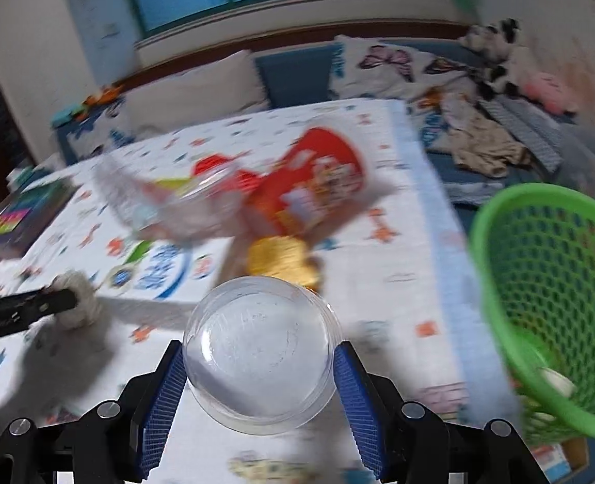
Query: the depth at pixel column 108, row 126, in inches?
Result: 48.4 in
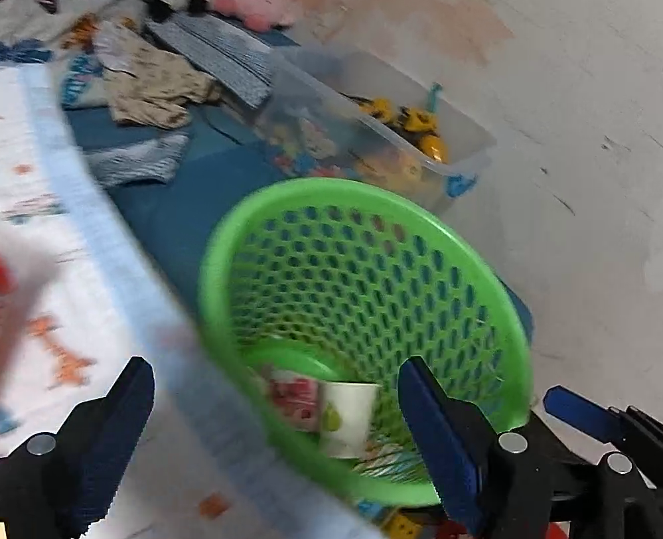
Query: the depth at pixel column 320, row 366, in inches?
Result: 20.2 in
